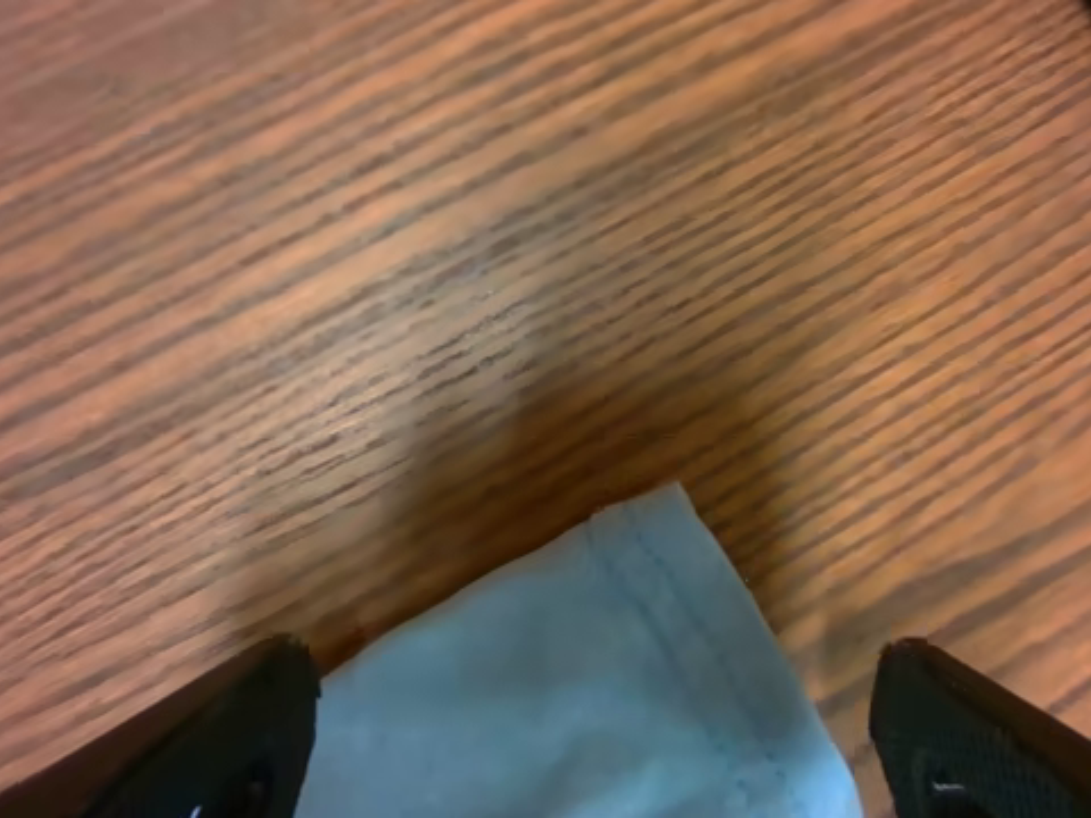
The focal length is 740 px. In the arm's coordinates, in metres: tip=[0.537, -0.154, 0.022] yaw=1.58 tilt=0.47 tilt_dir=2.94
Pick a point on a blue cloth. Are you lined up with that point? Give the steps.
Blue cloth: at (587, 694)
Where the gripper would land: (578, 630)
Gap right in the image ≈ 0.002 m
Gap up in the image ≈ -0.010 m
Image right, in the arm's axes = (cos(yaw), sin(yaw)) = (cos(1.58), sin(1.58)) = (-0.009, 1.000)
Image up, in the arm's axes = (-sin(yaw), cos(yaw)) = (-1.000, -0.009)
Move = gap right × image right + gap up × image up = 0.002 × (-0.009, 1.000) + (-0.010) × (-1.000, -0.009) = (0.010, 0.002) m
Goal = tip + move = (0.537, -0.154) + (0.010, 0.002) = (0.547, -0.152) m
Length of the move = √(0.010² + 0.002²) = 0.010 m
Lined up (within 0.02 m)? 0.010 < 0.02, so yes
